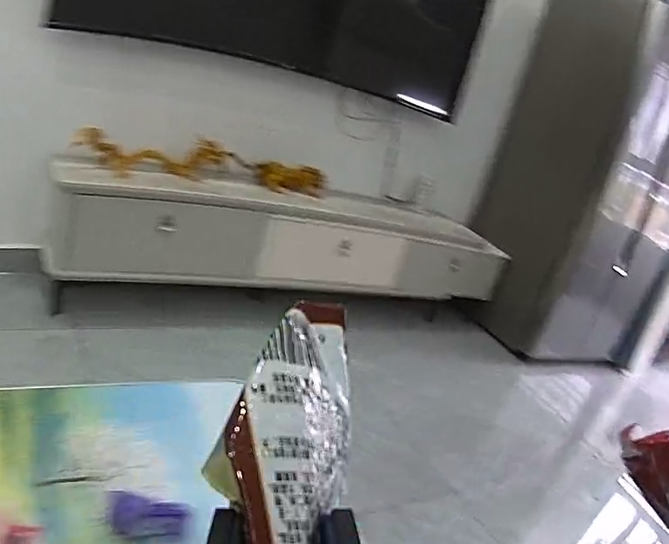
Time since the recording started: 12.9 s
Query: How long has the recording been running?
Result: The recording has been running for 12.9 s.
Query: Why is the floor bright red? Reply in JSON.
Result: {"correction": "The floor is not red; it is grey and shiny."}
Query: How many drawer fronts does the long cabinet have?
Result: Three drawer fronts
Query: Would you say the low white TV cabinet near (256, 240) or the point at (389, 322) is farther from the camera?
Result: point at (389, 322)
Query: which is deeper the point at (407, 72) or the point at (497, 424)
Result: point at (407, 72)
Query: Out of the point at (357, 94) and the point at (219, 88), which is closer in?
Result: point at (219, 88)
Query: Report the depth value at the point at (355, 251). In centimetres, please. Leave out the unit.
Result: 193
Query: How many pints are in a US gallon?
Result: There are 8 US pints in a US gallon.
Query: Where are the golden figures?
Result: On top of the low cabinet
